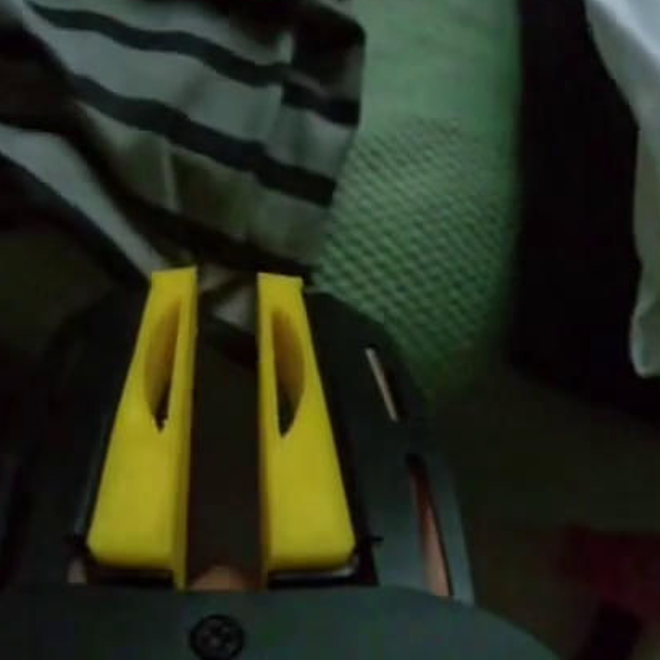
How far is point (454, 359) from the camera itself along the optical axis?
19.4 cm

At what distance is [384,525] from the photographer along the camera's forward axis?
6.8cm

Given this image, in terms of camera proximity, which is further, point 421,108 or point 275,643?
point 421,108

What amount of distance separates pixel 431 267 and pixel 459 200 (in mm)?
36

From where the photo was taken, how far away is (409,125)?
7.75 inches

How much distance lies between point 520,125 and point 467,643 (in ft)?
0.792

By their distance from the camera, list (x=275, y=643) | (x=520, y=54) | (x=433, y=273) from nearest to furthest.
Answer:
(x=275, y=643) < (x=433, y=273) < (x=520, y=54)

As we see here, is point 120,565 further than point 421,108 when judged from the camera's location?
No

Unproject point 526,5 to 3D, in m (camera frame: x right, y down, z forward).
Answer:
(0.132, -0.191, 0.224)

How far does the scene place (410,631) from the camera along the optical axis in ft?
0.165

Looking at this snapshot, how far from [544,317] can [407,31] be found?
15.9 cm

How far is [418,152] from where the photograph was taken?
0.196 m

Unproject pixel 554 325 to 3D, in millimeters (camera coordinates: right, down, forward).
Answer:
(89, -1, 171)

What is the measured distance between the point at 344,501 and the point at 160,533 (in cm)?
2.9

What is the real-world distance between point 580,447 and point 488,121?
0.175m

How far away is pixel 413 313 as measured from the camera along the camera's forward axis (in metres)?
0.187

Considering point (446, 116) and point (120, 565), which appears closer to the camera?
point (120, 565)

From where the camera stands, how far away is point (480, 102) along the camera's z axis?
21.4 cm

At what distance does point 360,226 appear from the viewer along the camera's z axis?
183 mm

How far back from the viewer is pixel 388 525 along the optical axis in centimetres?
6.8

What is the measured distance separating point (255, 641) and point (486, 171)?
0.213m

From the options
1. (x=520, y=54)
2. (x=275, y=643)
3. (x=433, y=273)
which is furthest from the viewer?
(x=520, y=54)

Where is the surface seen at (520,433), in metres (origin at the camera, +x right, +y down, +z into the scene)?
(0.094, 0.050, 0.213)
